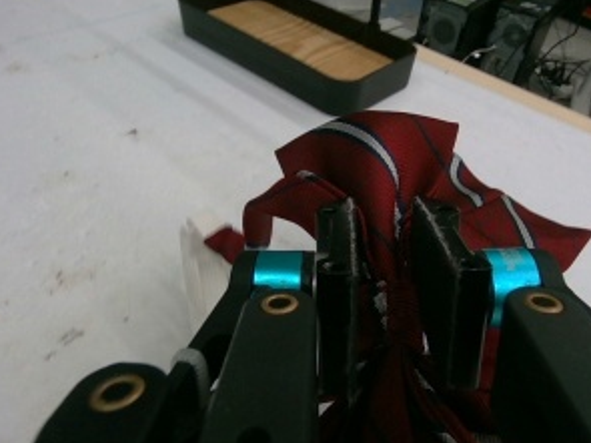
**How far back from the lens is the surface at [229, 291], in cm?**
Approximately 8.0cm.

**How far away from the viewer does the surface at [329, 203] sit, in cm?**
10.8cm from the camera.

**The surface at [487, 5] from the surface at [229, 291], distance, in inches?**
roughly 64.2in

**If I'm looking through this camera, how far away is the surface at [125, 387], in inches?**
It's roughly 2.3in from the lens.

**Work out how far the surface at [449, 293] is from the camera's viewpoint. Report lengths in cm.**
It's about 7.7cm away.

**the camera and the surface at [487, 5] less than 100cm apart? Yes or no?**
No.

